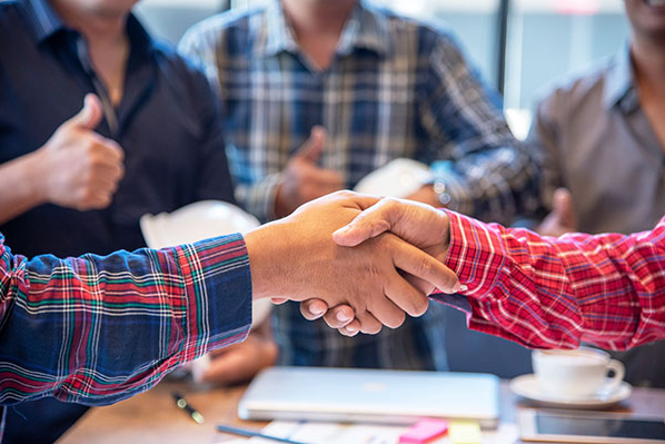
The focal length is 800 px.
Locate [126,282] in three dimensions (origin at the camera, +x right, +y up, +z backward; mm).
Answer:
(-255, -74, -992)

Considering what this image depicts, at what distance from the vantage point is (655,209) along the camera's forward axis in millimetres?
1977

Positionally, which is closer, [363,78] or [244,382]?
[244,382]

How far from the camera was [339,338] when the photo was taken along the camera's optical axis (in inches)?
81.2

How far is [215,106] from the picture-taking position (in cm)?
183

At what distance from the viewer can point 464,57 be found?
83.0 inches

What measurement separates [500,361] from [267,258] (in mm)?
1070

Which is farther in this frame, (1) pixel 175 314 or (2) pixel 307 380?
(2) pixel 307 380

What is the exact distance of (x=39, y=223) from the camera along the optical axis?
1.54m

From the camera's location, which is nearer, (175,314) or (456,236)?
(175,314)

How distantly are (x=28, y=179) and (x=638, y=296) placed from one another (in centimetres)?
105

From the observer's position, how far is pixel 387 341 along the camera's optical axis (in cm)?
206

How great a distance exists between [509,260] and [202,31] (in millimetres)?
1233

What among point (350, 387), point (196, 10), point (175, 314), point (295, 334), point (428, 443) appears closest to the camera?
point (175, 314)

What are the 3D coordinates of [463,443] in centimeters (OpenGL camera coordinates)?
(19, -32, -117)

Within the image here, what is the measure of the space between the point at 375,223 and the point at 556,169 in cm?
110

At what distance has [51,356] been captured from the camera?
3.03 ft

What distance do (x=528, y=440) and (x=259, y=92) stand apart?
119cm

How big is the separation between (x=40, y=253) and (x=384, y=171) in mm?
741

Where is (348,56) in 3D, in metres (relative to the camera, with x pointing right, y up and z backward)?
(0.04, 0.43, -2.08)

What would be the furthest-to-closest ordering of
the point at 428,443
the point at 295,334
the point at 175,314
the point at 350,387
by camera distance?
the point at 295,334 > the point at 350,387 > the point at 428,443 > the point at 175,314

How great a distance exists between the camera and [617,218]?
2.02 metres

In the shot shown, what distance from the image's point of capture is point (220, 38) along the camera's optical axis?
2080 millimetres
